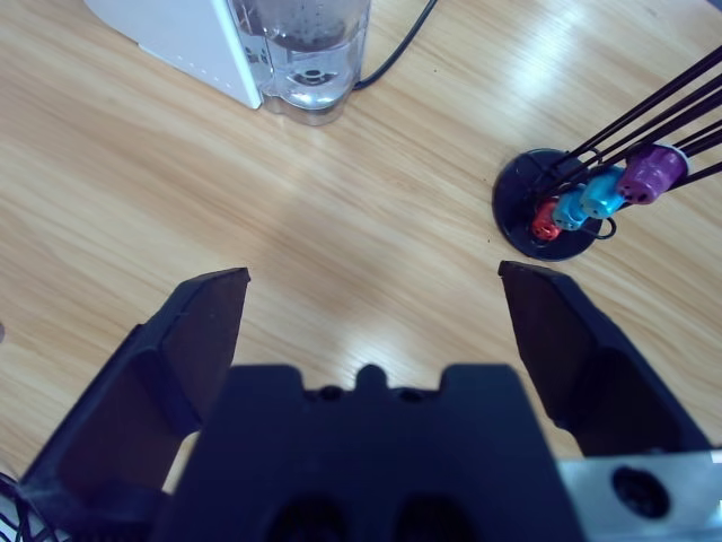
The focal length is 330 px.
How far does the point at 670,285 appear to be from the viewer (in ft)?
1.107

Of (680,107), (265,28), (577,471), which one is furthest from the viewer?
(265,28)

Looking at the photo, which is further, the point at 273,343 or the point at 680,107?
the point at 273,343

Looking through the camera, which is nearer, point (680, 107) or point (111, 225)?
point (680, 107)

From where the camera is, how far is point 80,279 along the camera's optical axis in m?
0.279

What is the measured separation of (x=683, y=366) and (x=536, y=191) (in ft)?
0.771

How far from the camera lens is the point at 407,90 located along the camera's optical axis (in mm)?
326

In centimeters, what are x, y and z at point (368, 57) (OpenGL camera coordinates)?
(-0.3, 22.3, -32.4)

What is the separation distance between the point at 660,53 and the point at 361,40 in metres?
0.354

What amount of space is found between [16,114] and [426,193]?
0.379 m

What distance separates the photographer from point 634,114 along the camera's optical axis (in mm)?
223

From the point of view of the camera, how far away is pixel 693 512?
0.042 metres

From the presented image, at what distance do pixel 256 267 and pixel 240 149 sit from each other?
0.356ft

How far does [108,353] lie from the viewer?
276 mm

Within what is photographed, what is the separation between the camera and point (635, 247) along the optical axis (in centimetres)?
33.7

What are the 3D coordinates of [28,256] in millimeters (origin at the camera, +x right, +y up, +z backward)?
(-290, 26, -276)

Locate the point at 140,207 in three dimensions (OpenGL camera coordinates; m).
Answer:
(-0.200, 0.069, -0.290)

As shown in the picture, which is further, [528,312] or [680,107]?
[680,107]

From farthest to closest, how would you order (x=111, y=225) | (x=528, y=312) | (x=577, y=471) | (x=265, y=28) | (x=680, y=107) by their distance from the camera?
(x=111, y=225), (x=265, y=28), (x=680, y=107), (x=528, y=312), (x=577, y=471)

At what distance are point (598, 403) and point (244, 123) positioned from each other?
0.335 metres

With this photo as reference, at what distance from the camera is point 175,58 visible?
285mm

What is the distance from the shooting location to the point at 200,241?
29.3 cm

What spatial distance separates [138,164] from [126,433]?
309mm
